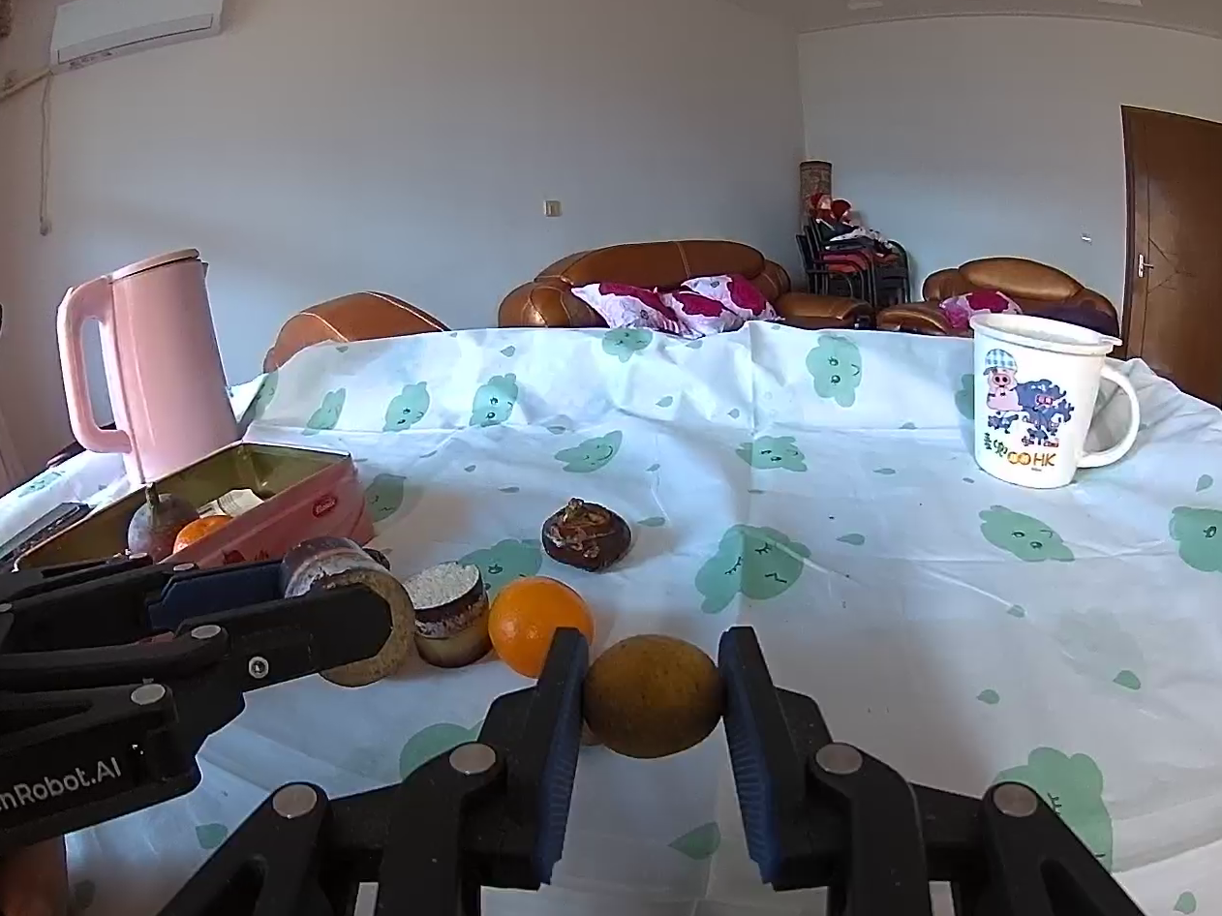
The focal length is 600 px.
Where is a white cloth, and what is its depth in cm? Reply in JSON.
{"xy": [1144, 644], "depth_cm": 17.4}
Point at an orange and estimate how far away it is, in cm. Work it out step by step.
Location: (531, 609)
Opposite edges: (495, 646), (579, 595)
Span in pixels = √((579 − 495)² + (646 − 595)²) = 98 px
Real span ≈ 3.4 cm
Depth = focal length × real span / span in pixels = 600 × 3.4 / 98 = 20.8 cm
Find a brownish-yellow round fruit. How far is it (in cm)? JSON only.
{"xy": [654, 696], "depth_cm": 10.2}
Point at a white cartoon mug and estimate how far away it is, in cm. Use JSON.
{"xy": [1036, 368], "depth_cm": 28.7}
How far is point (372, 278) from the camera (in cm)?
233.3
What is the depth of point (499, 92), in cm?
245.2
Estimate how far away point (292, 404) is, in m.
0.54
